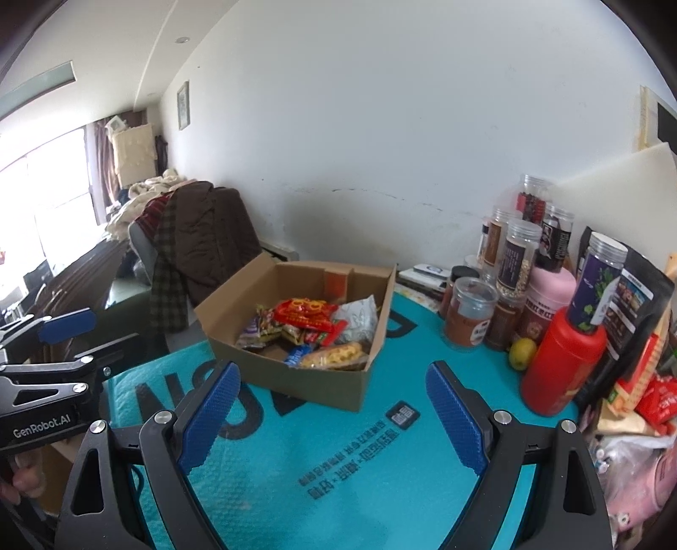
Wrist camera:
the spot at pixel x=336, y=490 distance to camera (cm) ... 23.1
the spot at pixel x=386, y=336 distance from viewpoint (cm) ... 46.1
depth at the spot at pixel x=223, y=442 (cm) ... 28.0
farther item, the spot at pixel x=383, y=434 vs the spot at pixel x=260, y=180 ... spot at pixel x=260, y=180
range to the spot at pixel x=221, y=81 (cm) ... 95.8
lens-to-spot at pixel x=156, y=312 distance (cm) ... 69.9
Euclidean distance the spot at pixel x=156, y=312 to the spot at pixel x=383, y=434 (cm) ... 76.4
